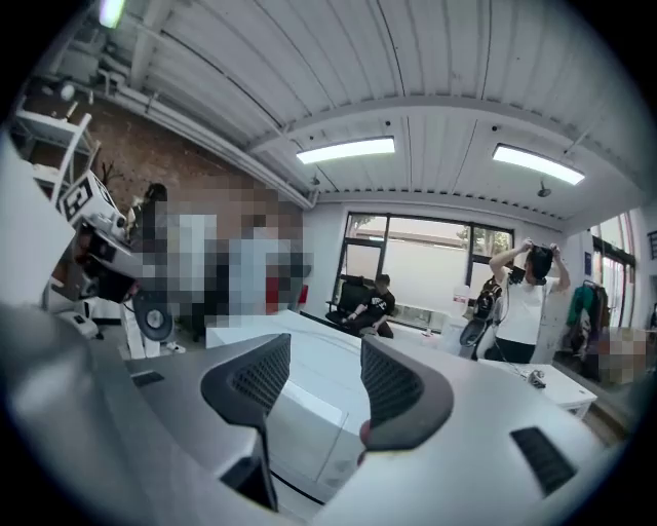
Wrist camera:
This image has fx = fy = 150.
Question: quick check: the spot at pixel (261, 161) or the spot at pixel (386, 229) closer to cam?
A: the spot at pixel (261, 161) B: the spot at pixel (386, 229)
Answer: A

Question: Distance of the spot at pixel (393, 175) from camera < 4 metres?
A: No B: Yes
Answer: B

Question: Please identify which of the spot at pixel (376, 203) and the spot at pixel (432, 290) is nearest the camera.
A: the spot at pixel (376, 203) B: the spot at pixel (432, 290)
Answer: B

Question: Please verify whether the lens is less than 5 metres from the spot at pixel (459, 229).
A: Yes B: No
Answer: A

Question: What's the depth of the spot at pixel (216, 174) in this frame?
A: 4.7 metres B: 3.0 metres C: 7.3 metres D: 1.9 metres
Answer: D

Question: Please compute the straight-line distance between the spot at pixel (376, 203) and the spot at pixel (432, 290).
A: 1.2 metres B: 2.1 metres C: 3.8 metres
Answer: B

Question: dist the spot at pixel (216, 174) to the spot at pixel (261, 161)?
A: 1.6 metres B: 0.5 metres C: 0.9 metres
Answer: C

